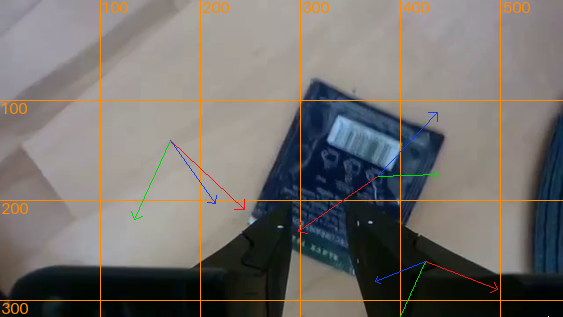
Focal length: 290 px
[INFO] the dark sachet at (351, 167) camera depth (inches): 5
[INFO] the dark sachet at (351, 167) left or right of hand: right
